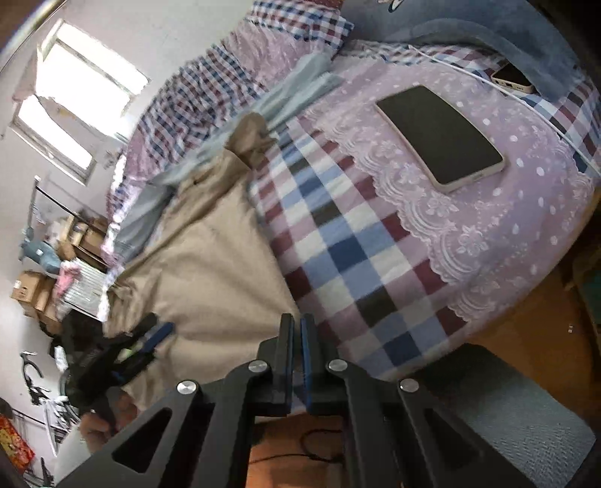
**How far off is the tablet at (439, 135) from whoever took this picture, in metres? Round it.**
Roughly 0.17 metres.

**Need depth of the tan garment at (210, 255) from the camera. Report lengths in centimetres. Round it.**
Roughly 28 centimetres.

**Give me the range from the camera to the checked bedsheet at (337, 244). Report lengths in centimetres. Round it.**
Roughly 18 centimetres.

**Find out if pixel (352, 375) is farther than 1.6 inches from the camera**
Yes.

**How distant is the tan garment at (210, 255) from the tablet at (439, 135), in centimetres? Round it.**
Roughly 29 centimetres.

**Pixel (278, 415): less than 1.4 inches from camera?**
No.

